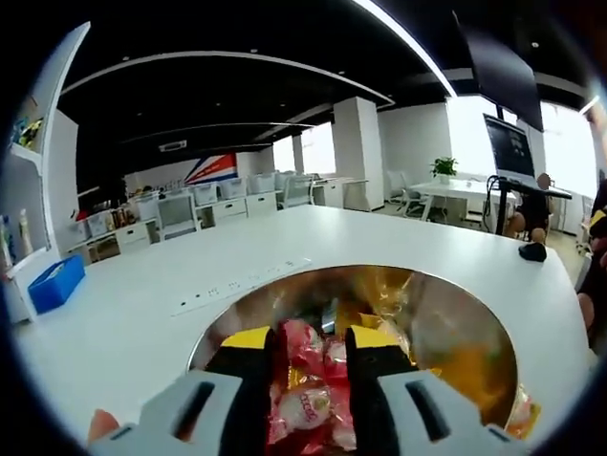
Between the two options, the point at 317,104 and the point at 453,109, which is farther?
the point at 317,104

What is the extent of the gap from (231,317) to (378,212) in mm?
4119

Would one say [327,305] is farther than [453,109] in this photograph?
No

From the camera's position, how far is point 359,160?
386.0 cm

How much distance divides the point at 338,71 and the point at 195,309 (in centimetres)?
367.6

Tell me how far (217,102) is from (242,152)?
3257 millimetres

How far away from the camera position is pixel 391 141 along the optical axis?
4264 mm

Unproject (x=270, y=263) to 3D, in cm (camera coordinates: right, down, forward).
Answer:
(-7.3, 7.7, 43.0)

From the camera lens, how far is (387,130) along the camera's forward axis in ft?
14.007

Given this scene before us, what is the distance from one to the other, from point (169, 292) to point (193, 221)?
1.838m

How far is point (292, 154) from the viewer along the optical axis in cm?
581.8

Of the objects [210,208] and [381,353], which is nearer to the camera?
[381,353]

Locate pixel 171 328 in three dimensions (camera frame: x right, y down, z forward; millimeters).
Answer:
(-198, 147, 225)

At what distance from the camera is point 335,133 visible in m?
4.236

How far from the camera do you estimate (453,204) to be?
7.551ft

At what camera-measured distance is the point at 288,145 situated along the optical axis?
5873mm

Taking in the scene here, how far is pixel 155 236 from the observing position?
1739 millimetres

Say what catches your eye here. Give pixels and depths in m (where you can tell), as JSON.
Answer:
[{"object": "white table", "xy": [123, 324]}, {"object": "blue bin", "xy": [54, 283]}, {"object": "steel bowl", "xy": [457, 328], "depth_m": 0.108}]
